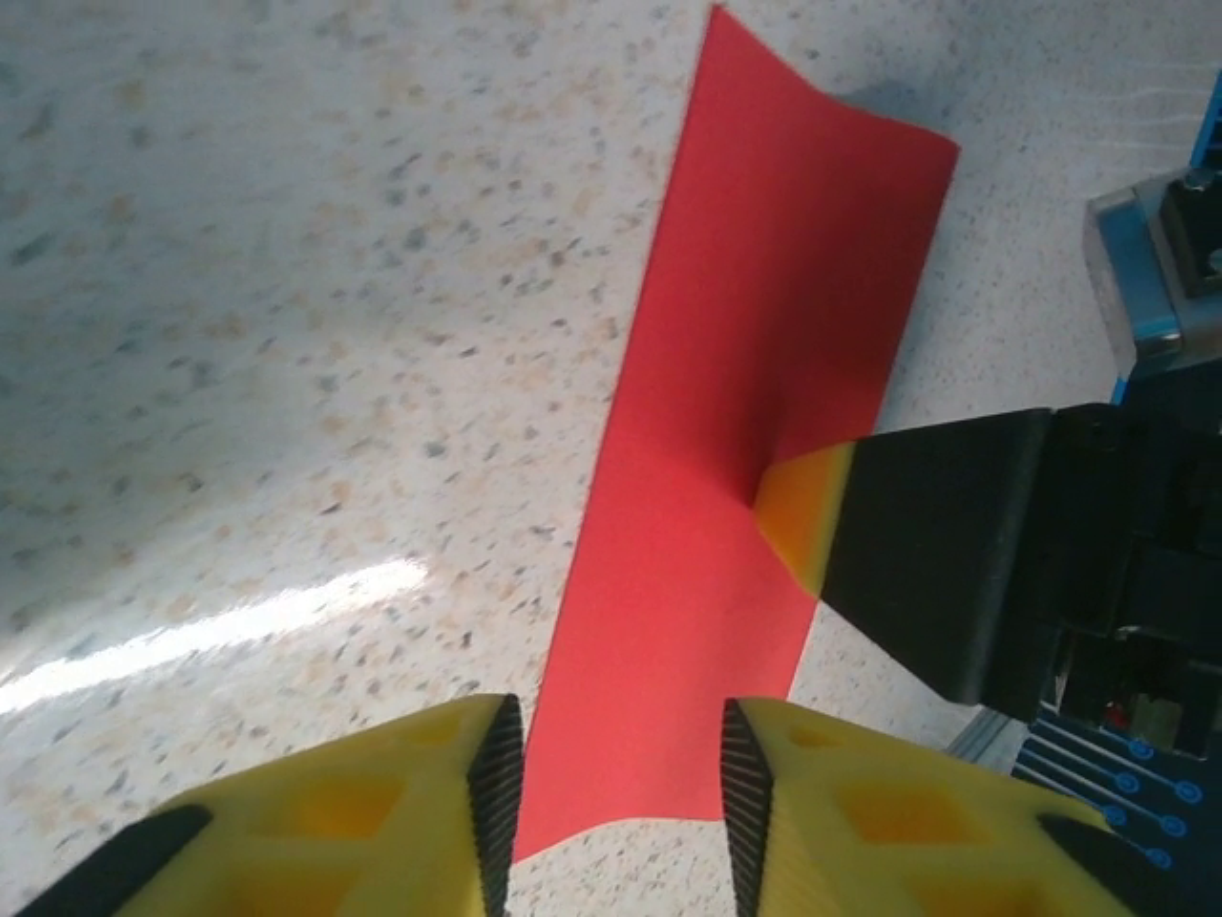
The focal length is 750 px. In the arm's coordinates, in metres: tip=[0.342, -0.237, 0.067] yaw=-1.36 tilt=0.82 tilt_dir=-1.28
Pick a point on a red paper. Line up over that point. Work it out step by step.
Red paper: at (804, 199)
Spot straight below the gripper: (386, 565)
Gap right in the image ≈ 0.122 m
Gap up in the image ≈ 0.053 m
Image right, in the arm's axes = (cos(yaw), sin(yaw)) = (cos(-1.36), sin(-1.36)) = (0.209, -0.978)
Image up, in the arm's axes = (-sin(yaw), cos(yaw)) = (0.978, 0.209)
Move = gap right × image right + gap up × image up = 0.122 × (0.209, -0.978) + 0.053 × (0.978, 0.209) = (0.077, -0.108) m
Goal = tip + move = (0.342, -0.237) + (0.077, -0.108) = (0.419, -0.345) m
Length of the move = √(0.077² + (-0.108)²) = 0.133 m
Already lined up (within 0.02 m)? 0.133 ≥ 0.02, so no
